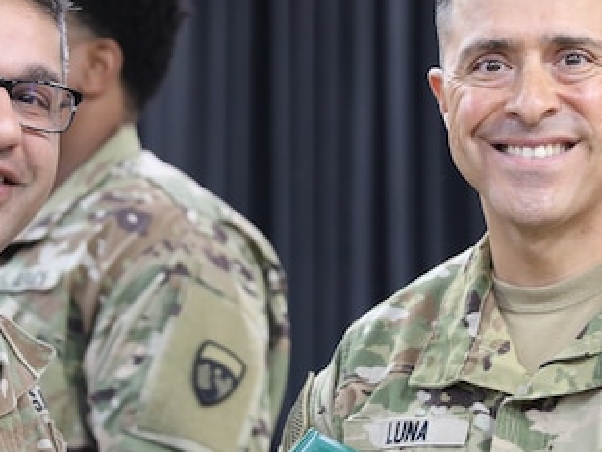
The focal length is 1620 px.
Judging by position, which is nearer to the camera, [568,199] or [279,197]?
[568,199]

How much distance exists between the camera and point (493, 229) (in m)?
1.82

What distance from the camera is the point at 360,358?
6.08 feet

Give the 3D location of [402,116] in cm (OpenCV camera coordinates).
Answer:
(30, -32, 473)

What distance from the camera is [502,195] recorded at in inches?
67.5

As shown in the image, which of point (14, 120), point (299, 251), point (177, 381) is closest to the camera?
point (14, 120)

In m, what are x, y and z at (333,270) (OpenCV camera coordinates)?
(0.10, 0.13, 4.90)

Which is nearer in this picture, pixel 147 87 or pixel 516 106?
pixel 516 106

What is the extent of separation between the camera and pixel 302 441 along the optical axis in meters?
1.64

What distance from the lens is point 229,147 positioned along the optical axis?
513 centimetres

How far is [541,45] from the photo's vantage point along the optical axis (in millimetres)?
1725

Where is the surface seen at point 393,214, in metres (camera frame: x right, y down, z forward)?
(0.27, -0.03, 4.76)

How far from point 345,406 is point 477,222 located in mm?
2874

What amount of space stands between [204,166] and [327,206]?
0.50m

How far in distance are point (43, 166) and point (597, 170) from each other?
1.91 feet

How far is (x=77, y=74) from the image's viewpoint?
8.28 ft

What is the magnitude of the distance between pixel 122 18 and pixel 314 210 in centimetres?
241

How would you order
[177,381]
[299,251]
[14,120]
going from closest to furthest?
[14,120]
[177,381]
[299,251]

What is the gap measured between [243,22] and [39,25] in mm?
3457

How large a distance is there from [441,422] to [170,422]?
58cm

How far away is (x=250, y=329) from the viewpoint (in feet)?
7.66

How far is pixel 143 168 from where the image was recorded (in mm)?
2463

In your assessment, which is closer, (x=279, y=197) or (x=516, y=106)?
(x=516, y=106)
